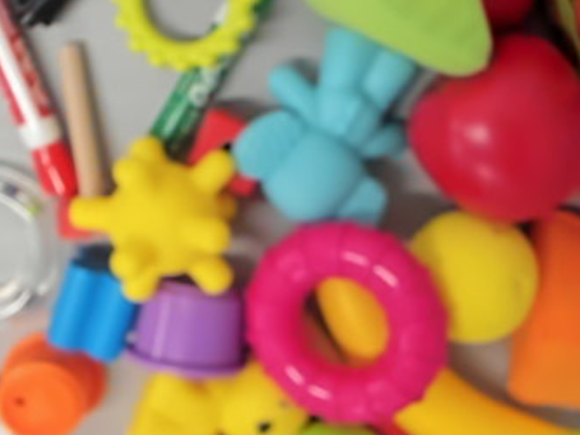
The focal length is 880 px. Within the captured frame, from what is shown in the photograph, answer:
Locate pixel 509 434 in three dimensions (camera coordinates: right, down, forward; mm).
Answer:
(101, 100, 437)

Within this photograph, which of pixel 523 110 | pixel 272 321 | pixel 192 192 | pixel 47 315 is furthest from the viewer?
pixel 47 315

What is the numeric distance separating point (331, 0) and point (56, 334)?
0.615 feet

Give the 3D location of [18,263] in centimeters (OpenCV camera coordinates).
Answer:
(-12.6, 2.1, 43.8)

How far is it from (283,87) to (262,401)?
0.14 metres

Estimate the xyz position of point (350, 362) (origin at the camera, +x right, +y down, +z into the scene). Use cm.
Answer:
(2.7, 6.6, 42.8)

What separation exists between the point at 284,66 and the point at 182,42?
0.05 metres

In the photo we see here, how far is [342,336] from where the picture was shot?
424mm

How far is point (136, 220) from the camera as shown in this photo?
37.9cm

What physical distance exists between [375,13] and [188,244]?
118 millimetres

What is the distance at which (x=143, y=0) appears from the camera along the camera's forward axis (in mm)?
400

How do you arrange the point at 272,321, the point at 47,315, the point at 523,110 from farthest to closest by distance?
the point at 47,315
the point at 272,321
the point at 523,110

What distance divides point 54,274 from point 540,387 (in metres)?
0.23

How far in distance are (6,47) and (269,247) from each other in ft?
0.48

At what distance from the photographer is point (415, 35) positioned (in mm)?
339

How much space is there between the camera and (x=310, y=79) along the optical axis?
16.45 inches

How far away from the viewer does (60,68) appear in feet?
1.36

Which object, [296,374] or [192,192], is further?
[296,374]

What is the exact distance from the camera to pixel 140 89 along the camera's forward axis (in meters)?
0.42

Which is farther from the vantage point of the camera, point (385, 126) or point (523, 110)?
point (385, 126)

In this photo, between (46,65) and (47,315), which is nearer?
(46,65)

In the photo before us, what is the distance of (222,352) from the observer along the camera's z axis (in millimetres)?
410

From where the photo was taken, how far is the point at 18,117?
40.7 cm
